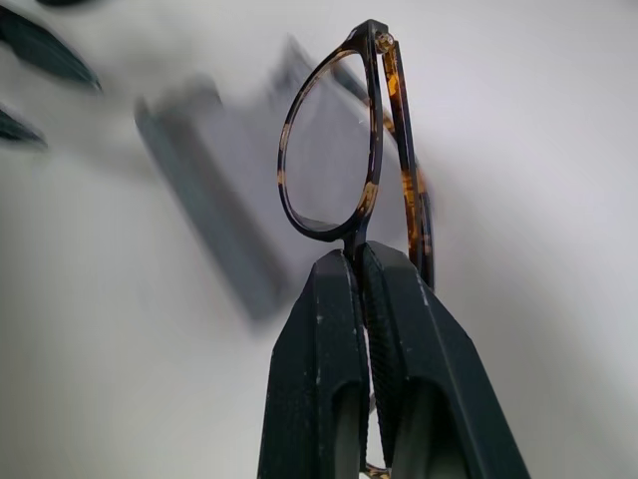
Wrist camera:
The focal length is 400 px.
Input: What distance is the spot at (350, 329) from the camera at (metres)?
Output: Approx. 0.066 metres.
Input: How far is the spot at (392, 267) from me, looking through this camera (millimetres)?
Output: Approx. 78 millimetres.
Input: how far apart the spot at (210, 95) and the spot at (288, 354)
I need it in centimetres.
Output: Approx. 26.4 centimetres.
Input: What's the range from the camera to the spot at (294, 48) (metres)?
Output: Approx. 0.310 metres.
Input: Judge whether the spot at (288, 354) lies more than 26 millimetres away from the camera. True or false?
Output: True.
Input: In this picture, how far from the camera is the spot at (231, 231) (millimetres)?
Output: Approx. 234 millimetres.
